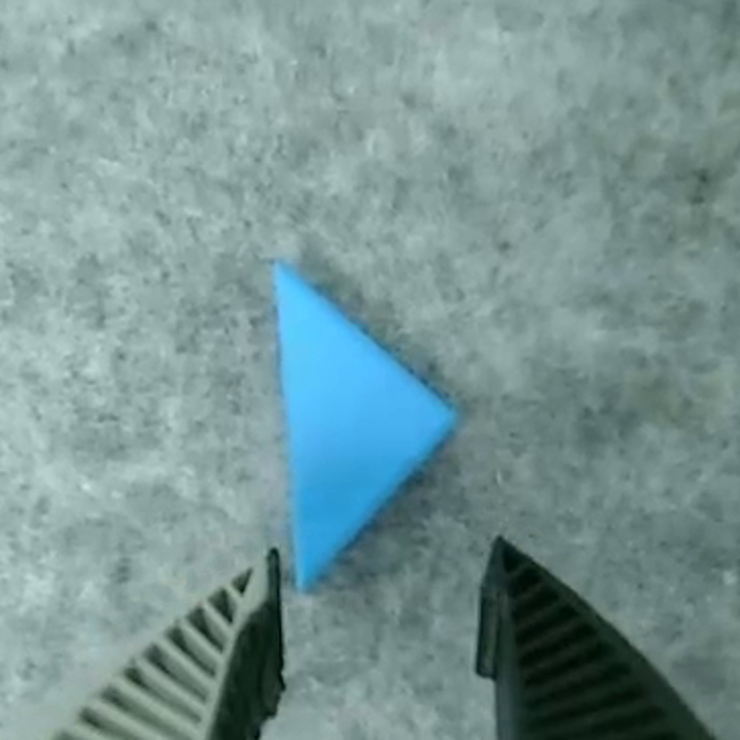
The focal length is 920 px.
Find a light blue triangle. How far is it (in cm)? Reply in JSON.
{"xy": [347, 420], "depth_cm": 12.6}
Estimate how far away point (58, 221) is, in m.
0.13
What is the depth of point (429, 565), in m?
0.14
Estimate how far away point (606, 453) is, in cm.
13.4
